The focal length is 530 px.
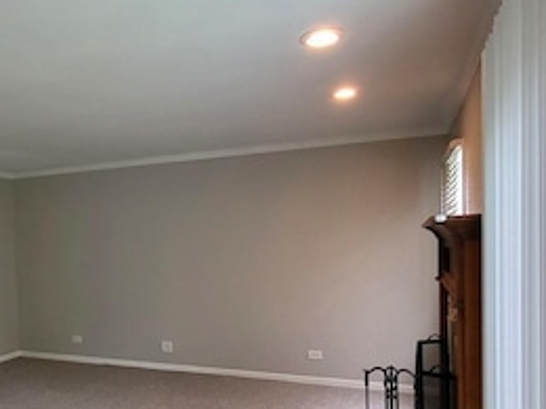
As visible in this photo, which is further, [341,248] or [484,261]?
[341,248]

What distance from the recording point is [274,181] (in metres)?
5.92

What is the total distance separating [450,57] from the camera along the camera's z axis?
11.3 feet

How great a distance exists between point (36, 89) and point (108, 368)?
3.96 meters

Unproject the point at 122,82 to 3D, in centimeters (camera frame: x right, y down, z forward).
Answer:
(-91, -73, 316)

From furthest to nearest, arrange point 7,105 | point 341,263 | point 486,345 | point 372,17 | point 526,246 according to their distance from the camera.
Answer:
point 341,263 > point 7,105 > point 372,17 > point 486,345 > point 526,246

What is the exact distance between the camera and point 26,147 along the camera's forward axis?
4827 millimetres

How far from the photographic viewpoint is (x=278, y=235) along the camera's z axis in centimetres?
586

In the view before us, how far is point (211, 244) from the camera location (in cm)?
599

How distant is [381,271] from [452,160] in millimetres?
1392

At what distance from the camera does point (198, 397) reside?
4955 millimetres

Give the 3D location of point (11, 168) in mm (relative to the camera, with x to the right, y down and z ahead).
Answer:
(-3159, -467, 5962)

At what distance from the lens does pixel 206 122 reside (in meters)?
4.51

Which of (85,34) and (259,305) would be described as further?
(259,305)

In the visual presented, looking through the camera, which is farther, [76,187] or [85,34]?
[76,187]

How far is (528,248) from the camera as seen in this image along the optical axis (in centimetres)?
164

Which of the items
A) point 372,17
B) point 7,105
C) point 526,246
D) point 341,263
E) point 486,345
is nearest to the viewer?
point 526,246

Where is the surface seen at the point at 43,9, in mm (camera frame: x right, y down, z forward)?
(-924, -789, 2064)

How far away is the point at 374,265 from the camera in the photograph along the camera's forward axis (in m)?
5.66

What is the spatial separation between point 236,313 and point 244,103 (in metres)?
2.69

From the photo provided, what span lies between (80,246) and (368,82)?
404cm

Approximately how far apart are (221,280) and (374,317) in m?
1.57

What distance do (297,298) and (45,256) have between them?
10.5ft
